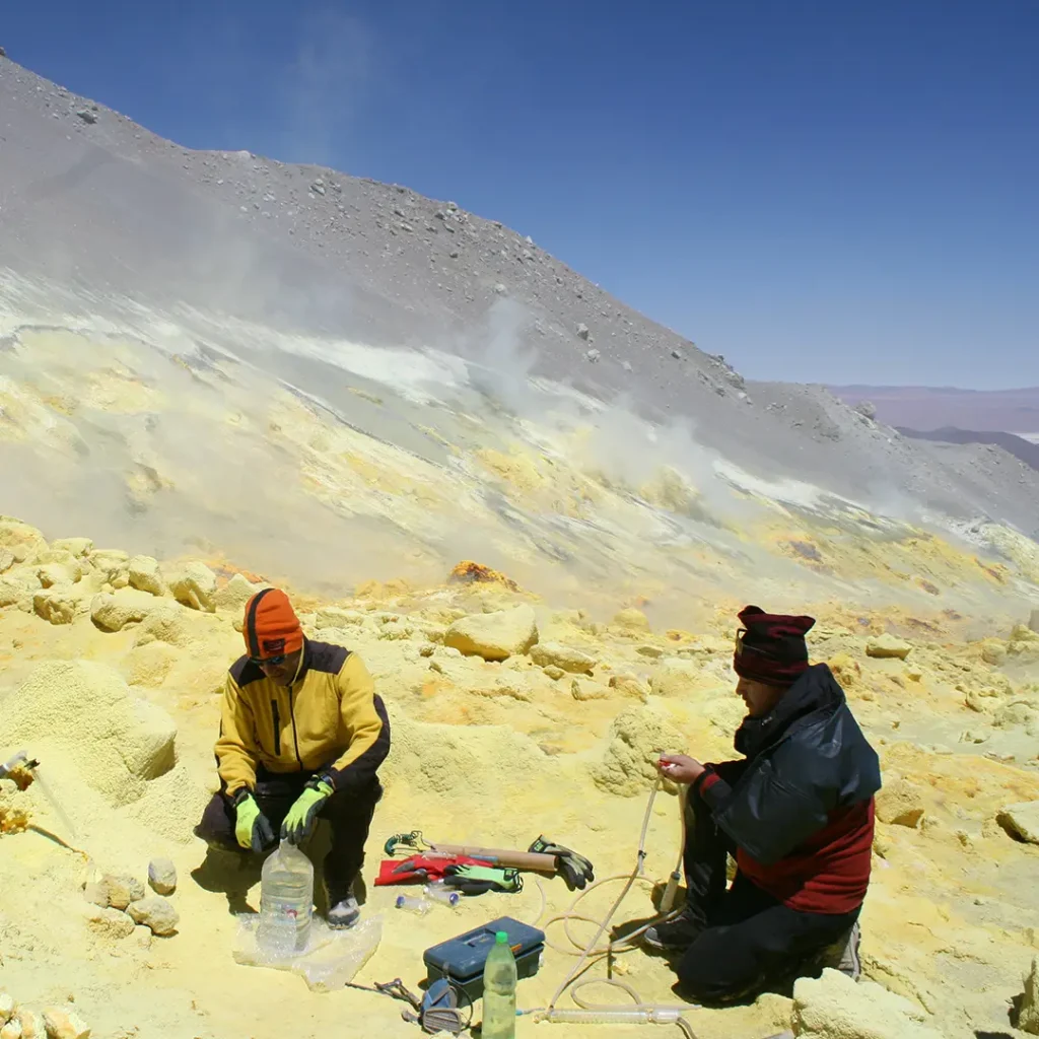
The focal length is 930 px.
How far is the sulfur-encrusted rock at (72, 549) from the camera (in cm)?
764.1
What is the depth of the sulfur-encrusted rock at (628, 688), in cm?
650.4
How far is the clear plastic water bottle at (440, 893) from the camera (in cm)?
369.6
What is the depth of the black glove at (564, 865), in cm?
391.4
